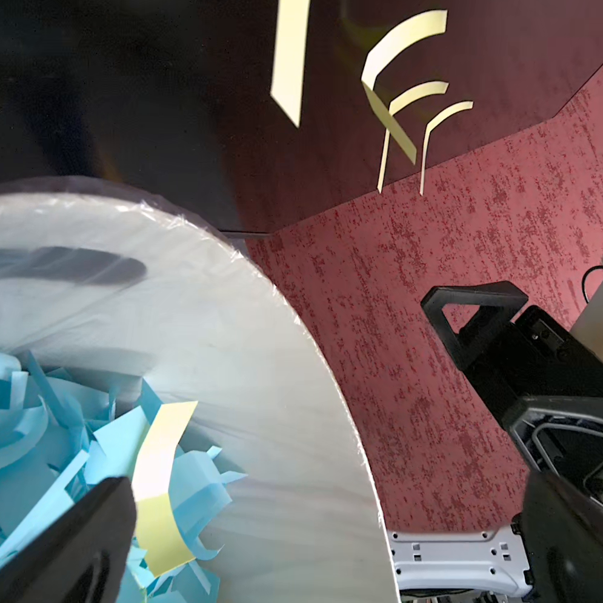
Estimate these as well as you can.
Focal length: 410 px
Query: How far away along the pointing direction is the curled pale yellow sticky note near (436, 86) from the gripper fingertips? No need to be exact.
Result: 18 centimeters from the fingertips.
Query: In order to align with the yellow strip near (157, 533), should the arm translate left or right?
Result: The yellow strip near (157, 533)? left.
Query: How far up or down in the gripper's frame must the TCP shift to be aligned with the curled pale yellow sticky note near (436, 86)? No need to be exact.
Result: The up/down offset of the curled pale yellow sticky note near (436, 86) from the tool axis, in the tool frame, is 7 centimeters up.
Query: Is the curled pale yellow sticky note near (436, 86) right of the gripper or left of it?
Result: For the curled pale yellow sticky note near (436, 86), it's right.
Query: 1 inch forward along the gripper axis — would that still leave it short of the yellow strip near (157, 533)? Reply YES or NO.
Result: YES
